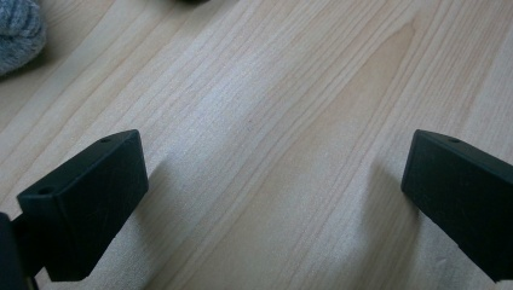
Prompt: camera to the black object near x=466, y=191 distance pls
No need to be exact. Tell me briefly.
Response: About 70 millimetres.

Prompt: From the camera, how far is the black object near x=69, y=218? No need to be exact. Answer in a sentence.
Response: I'd estimate 57 millimetres.

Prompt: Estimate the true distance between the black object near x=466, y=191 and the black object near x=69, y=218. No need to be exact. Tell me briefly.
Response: Looks like 99 millimetres.

